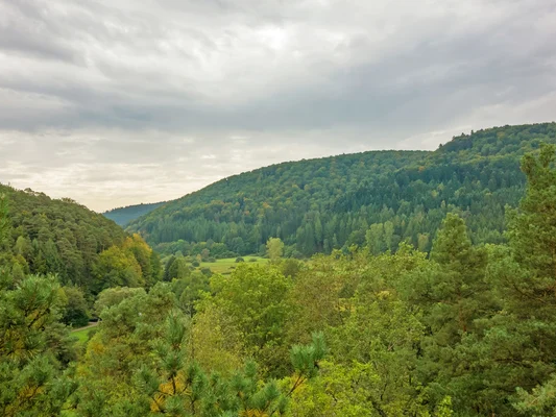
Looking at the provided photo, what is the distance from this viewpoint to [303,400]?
13.4 meters

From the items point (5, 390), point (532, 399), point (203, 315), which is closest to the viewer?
point (5, 390)

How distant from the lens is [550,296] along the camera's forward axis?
46.2 ft

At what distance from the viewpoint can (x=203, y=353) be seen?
66.5ft

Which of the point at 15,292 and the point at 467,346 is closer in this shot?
the point at 15,292

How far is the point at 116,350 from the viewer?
21.7 metres

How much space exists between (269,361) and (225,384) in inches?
756

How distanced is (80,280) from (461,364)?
76029 mm

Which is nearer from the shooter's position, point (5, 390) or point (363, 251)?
point (5, 390)

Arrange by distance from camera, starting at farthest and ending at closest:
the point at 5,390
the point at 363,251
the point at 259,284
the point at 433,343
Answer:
the point at 363,251 > the point at 259,284 > the point at 433,343 > the point at 5,390

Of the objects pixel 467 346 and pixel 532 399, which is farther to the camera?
pixel 467 346

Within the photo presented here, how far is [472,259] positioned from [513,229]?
154 inches

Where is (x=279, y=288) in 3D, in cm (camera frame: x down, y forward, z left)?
(595, 2878, -7)

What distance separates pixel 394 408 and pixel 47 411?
41.7ft

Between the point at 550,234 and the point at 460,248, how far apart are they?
6.32 meters

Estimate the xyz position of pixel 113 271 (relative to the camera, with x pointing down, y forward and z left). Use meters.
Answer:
(13.02, 79.32, 33.90)

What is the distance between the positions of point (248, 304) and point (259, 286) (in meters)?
1.61

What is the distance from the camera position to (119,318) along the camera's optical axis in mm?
22730

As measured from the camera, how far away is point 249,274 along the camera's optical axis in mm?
28359

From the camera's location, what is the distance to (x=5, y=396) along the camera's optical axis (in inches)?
262

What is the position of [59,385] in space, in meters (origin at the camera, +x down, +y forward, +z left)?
(3.35, 7.30, 4.13)

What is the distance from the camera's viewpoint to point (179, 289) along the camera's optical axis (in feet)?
232

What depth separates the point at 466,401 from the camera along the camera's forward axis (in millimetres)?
16363
